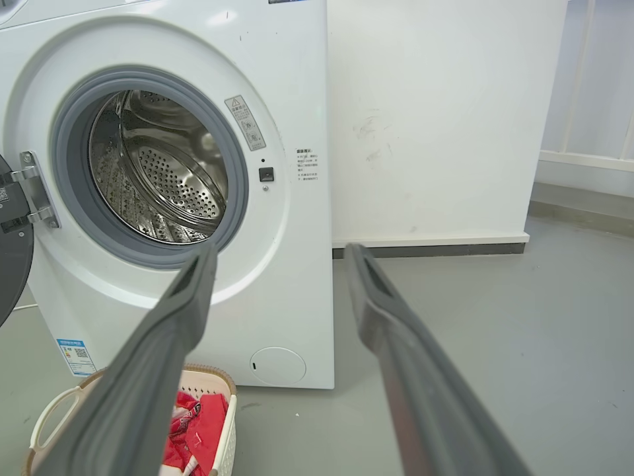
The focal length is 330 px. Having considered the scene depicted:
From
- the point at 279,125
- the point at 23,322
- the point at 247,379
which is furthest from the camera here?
the point at 23,322

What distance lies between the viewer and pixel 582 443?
1.998ft

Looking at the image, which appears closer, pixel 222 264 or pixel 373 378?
pixel 222 264

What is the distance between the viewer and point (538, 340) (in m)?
0.84

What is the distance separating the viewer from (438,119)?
102.2cm

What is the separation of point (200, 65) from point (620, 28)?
5.166ft

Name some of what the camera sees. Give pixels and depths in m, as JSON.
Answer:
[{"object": "white woven laundry basket", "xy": [228, 429], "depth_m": 0.459}, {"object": "white washing machine", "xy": [290, 79], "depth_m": 0.427}]

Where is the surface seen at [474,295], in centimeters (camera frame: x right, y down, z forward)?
(45.6, 16.7, 101.3)

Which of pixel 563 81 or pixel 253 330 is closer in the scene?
pixel 253 330

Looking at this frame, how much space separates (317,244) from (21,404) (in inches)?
31.42

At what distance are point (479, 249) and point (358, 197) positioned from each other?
0.47 metres

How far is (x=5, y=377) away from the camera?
0.73 meters

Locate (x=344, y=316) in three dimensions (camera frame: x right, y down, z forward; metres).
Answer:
(0.074, 0.217, 0.932)

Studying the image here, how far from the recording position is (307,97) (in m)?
0.44

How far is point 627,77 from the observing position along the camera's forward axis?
1.27 meters

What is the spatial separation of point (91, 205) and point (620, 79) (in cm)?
178.9

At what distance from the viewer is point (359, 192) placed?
1.12m

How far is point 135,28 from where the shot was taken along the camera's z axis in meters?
0.41
